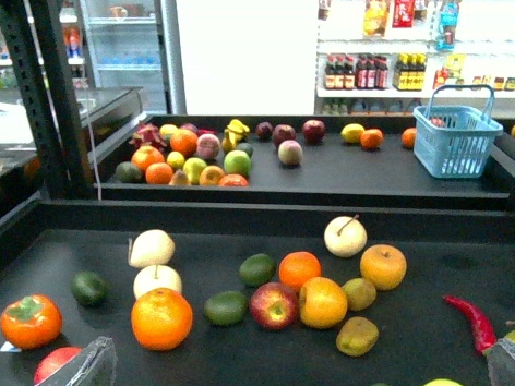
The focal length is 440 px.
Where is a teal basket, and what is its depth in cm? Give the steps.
Location: (453, 151)
Opposite edges: (417, 131), (502, 131)
Apparent span = 502 − 417 = 85 px
Real span ≈ 31.5 cm
Depth = focal length × real span / apparent span = 440 × 31.5 / 85 = 163.1 cm
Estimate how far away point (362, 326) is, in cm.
68.9
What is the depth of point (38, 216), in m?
1.015
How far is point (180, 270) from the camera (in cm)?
91.0
